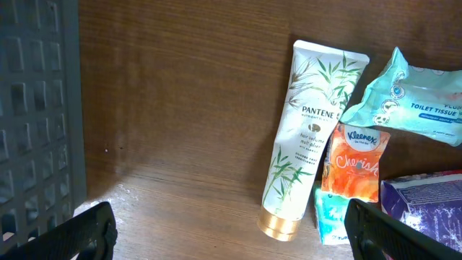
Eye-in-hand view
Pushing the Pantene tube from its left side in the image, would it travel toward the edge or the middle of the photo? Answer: the edge
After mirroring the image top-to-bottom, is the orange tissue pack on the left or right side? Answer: right
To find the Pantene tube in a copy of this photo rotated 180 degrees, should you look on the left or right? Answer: left
